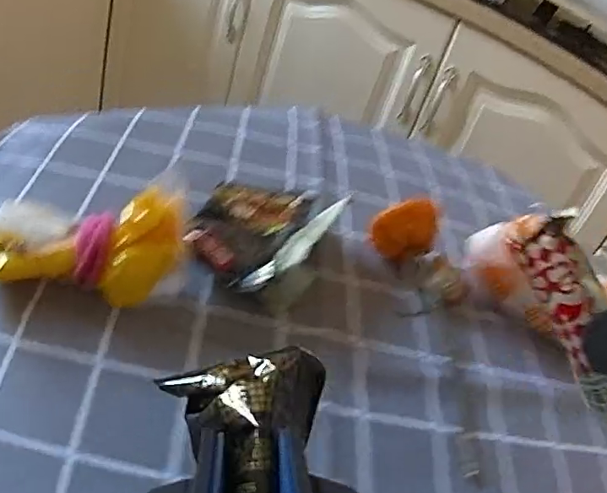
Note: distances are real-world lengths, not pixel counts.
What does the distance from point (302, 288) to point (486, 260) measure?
0.095 meters

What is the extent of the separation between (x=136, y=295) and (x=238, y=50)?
96.3cm

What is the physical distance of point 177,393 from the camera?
131mm

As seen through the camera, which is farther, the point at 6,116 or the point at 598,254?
the point at 6,116

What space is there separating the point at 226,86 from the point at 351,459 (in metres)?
1.037

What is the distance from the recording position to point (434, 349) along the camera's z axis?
0.229 m

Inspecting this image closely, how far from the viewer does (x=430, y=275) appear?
25.4 centimetres

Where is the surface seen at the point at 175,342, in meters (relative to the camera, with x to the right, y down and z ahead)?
(-0.048, 0.036, 0.189)

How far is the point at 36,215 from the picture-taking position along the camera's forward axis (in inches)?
7.21

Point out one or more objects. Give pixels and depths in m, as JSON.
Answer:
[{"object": "yellow bag", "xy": [107, 257], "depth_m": 0.181}, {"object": "red-and-black packet", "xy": [255, 235], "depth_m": 0.236}, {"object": "dark foil wrapper", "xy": [255, 404], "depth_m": 0.119}]

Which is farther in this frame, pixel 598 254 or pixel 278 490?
pixel 598 254

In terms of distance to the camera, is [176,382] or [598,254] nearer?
[176,382]

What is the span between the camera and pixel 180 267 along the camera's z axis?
19.4cm

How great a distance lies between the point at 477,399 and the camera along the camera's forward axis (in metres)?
0.213

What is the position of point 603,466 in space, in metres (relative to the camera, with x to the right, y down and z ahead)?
(0.148, 0.099, 0.204)

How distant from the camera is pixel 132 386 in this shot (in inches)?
6.64

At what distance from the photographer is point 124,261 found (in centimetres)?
18.0

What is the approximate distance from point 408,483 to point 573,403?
0.117 m
